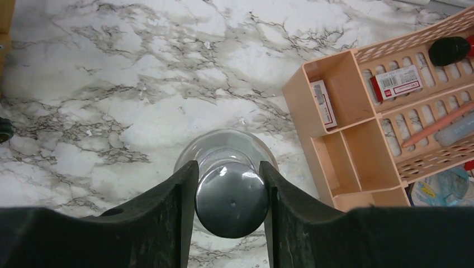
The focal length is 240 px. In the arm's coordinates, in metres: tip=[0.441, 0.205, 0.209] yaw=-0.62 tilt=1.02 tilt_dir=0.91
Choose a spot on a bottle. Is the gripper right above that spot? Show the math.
Bottle: pixel (451, 48)
Where the gripper would land: (229, 166)
Error right in the image ≈ 0.324 m
Error up in the image ≈ 0.170 m
Image right, in the arm's axes = (cos(yaw), sin(yaw)) = (cos(-0.62), sin(-0.62)) = (0.814, -0.581)
Image up, in the arm's axes = (-sin(yaw), cos(yaw)) = (0.581, 0.814)
Move = error right × image right + error up × image up = 0.324 × (0.814, -0.581) + 0.170 × (0.581, 0.814) = (0.363, -0.050) m
Goal = tip + move = (0.441, 0.205) + (0.363, -0.050) = (0.804, 0.155) m
Distance to move = √(0.363² + (-0.050)²) = 0.366 m
Lined up (within 0.02 m)? 0.366 ≥ 0.02, so no
